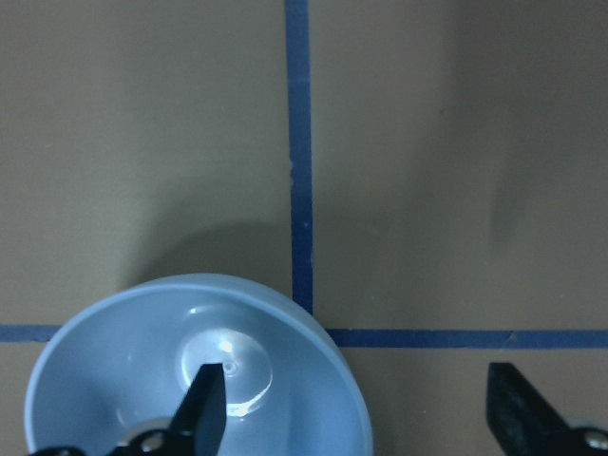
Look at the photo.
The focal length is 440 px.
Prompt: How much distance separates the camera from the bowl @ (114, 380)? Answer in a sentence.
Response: I'd estimate 20.8 cm.

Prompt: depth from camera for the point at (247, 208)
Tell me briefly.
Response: 21.0 cm or so.

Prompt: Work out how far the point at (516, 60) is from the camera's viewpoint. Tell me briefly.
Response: 18.7 cm, roughly.

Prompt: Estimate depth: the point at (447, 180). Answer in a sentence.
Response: I'd say 20.1 cm.

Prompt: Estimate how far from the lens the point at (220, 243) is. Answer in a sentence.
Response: The camera is 21.5 cm from the point at (220, 243).

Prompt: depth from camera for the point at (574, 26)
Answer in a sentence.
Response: The point at (574, 26) sits about 18.3 cm away.

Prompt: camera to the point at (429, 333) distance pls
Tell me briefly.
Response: 22.0 cm or so.

